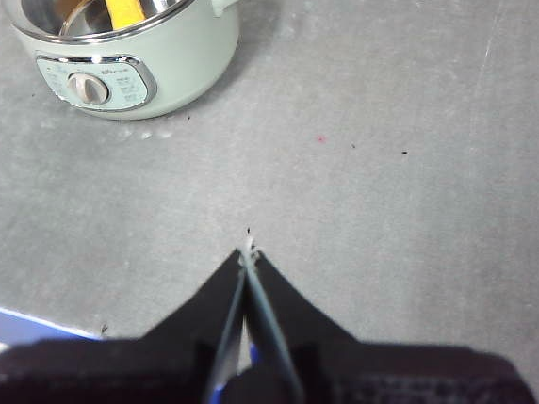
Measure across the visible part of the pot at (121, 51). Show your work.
Real size ≈ 22.9 cm
Edge pixels: (19, 36), (238, 36)
Size in the image = 238 - 19 = 219 px
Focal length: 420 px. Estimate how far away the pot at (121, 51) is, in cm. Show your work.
Distance from the camera = focal length · real size / size in the image = 420 · 22.9 / 219 = 43.9 cm
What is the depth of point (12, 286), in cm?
42.4
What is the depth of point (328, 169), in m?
0.449
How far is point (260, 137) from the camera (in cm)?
47.9
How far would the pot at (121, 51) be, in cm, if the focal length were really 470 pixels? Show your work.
Distance from the camera = focal length · real size / size in the image = 470 · 22.9 / 219 = 49.1 cm
